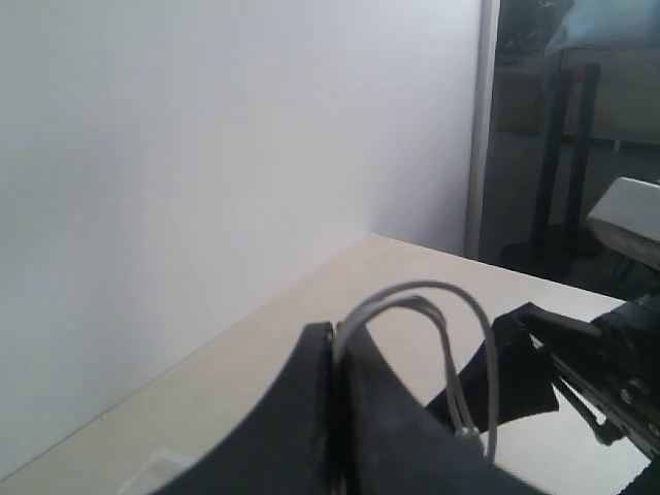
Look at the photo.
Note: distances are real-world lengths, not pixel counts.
Between pixel (79,363) and pixel (158,73), what's the distance? Answer: 35.9 centimetres
From pixel (502,189), how far is pixel (206,68)? Answer: 275.2 centimetres
Pixel (79,363) is how far from the camera? Answer: 61.6 centimetres
Which sits further from the lens, pixel (502,189) or pixel (306,430)? Answer: pixel (502,189)
From the camera, how far is pixel (111,348)? Answer: 64.7 centimetres
When you look at this picture and think about how far things are from the camera, which would you say is nearer, pixel (380,330) or pixel (206,68)? Answer: pixel (206,68)
